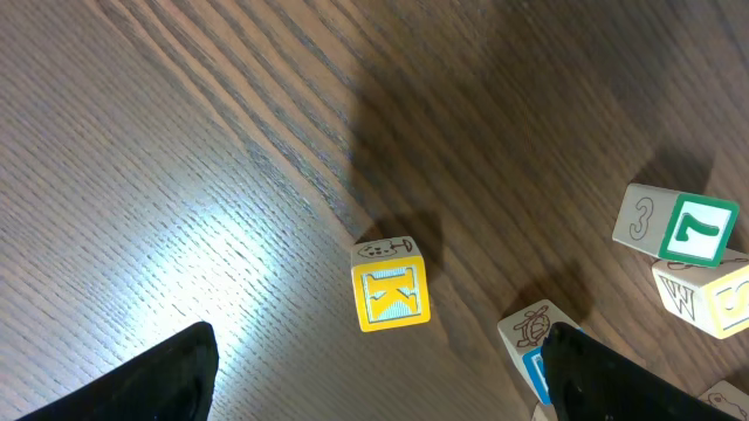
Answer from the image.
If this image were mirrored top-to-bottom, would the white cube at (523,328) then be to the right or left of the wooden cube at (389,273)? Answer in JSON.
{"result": "right"}

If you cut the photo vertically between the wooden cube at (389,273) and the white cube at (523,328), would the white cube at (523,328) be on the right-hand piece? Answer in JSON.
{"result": "yes"}

